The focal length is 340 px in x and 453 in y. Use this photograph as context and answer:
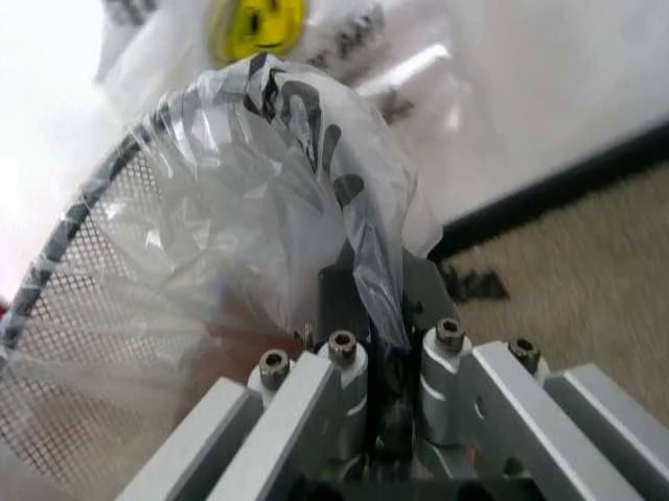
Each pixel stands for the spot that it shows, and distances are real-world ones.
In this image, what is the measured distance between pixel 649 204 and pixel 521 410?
0.485 m

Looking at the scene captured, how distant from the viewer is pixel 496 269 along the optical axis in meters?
0.475

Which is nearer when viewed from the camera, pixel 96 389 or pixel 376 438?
pixel 376 438

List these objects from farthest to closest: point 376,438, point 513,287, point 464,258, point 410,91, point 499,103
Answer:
point 464,258 > point 513,287 > point 499,103 > point 410,91 > point 376,438

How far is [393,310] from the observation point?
0.318ft

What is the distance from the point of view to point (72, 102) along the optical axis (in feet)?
1.478

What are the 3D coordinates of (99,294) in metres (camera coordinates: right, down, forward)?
(-0.132, 0.018, 0.192)

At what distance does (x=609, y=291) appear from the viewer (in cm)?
38.2

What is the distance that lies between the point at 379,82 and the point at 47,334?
30.7 centimetres

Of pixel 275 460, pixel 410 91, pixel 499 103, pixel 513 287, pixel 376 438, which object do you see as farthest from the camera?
pixel 513 287

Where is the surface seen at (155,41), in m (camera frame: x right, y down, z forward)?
(-0.178, -0.160, 0.338)

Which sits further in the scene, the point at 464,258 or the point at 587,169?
the point at 464,258

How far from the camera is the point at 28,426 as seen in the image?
177 mm

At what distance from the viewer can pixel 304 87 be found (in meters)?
0.112

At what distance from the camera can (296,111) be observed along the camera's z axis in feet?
0.366

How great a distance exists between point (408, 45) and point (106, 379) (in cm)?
30.8

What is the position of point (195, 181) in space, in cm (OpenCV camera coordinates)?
(-6.7, -2.7, 16.8)

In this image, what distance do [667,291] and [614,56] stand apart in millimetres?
194

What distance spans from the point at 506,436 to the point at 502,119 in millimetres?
404

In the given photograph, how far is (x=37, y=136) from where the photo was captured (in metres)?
0.485

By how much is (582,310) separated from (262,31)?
1.414 ft

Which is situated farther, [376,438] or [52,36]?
[52,36]

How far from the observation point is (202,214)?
0.177 m
